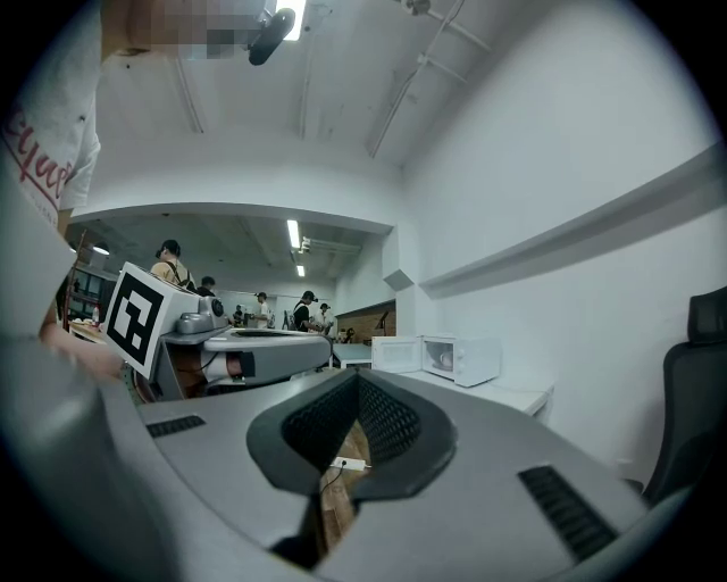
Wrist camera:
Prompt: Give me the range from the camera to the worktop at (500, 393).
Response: Estimated at 2.0 feet.

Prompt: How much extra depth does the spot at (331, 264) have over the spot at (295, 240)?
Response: Depth difference is 5.7 feet.

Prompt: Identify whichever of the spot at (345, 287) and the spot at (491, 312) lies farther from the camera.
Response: The spot at (345, 287), I'd say.

